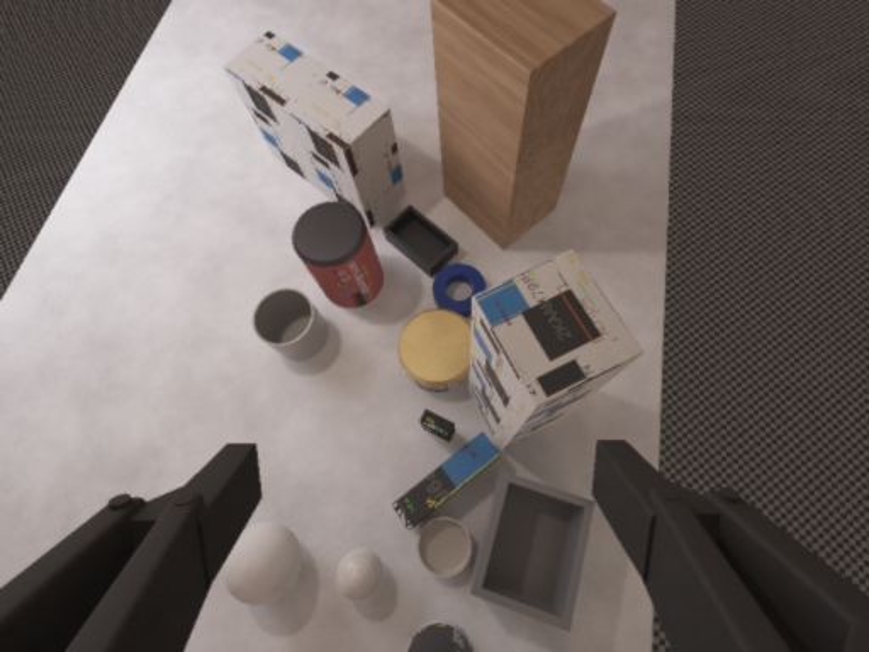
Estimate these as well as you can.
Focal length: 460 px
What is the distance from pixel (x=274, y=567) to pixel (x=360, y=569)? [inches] 2.9
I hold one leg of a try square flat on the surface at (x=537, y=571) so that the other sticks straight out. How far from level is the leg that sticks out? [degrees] 90
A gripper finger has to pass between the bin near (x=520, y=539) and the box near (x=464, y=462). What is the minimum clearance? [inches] 0.5
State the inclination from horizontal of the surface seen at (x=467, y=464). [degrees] 1
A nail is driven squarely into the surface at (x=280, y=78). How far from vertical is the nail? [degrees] 0
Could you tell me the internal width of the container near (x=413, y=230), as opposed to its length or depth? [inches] 1.5
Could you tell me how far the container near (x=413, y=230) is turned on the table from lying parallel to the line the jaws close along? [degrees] 45
